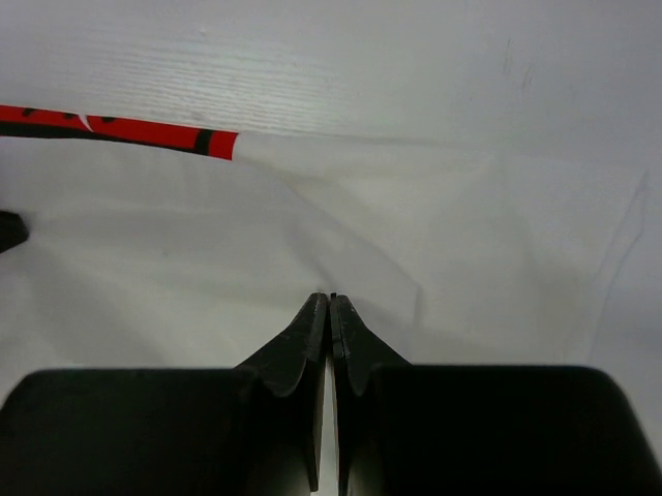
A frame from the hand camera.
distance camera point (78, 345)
~7.8 inches.
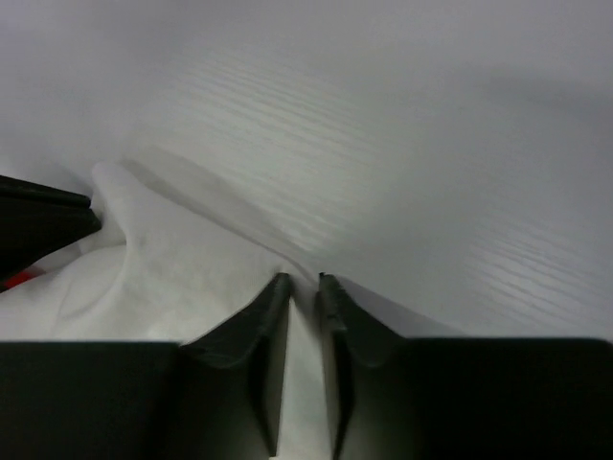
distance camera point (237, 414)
~2.1 inches.
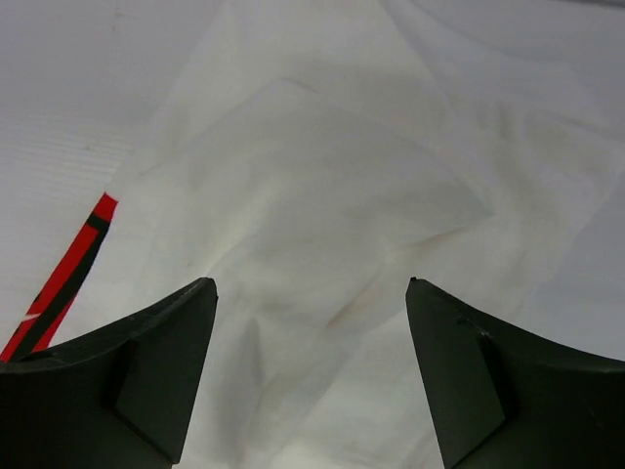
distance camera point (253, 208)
~8.4 inches.
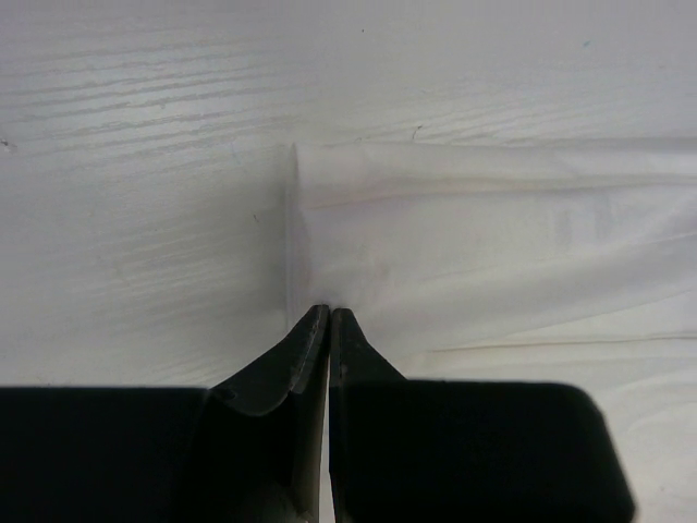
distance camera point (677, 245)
~8.4 inches.
